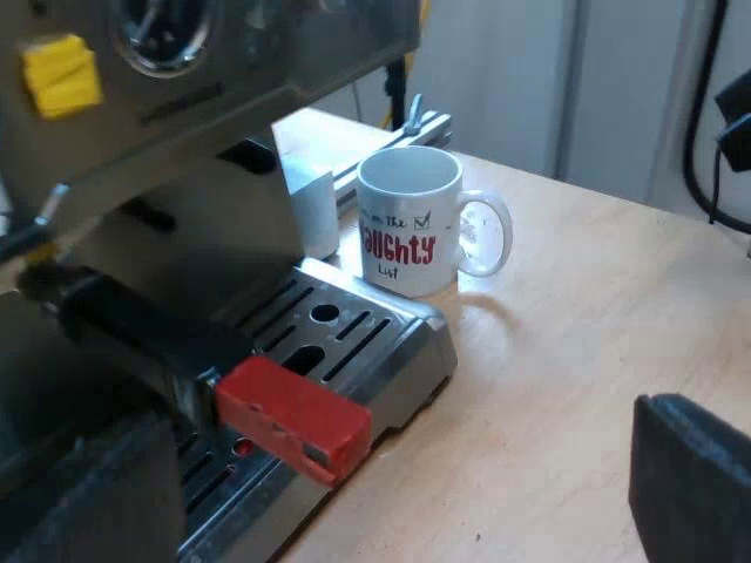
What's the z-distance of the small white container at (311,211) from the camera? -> 56.9 centimetres or so.
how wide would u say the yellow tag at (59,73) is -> Somewhere near 2.2 centimetres.
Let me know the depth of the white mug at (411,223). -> The white mug at (411,223) sits about 52.3 centimetres away.
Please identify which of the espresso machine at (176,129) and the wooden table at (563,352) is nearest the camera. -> I'd say the espresso machine.
